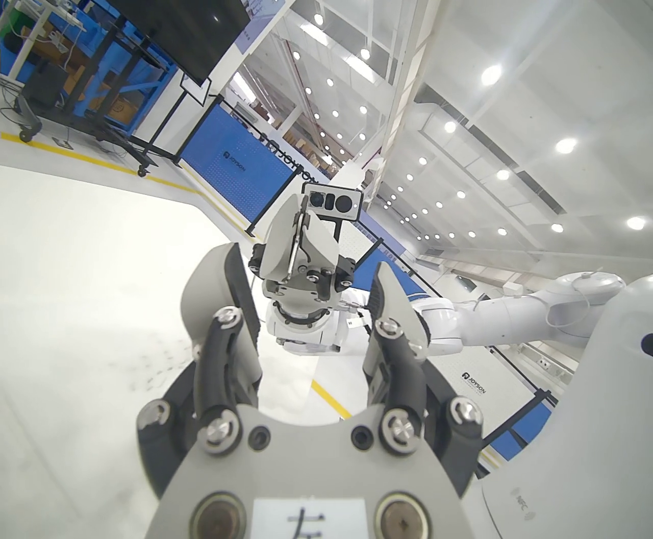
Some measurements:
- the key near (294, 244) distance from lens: 0.19 m
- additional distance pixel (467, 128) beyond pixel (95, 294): 4.42 m
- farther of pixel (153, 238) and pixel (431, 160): pixel (431, 160)
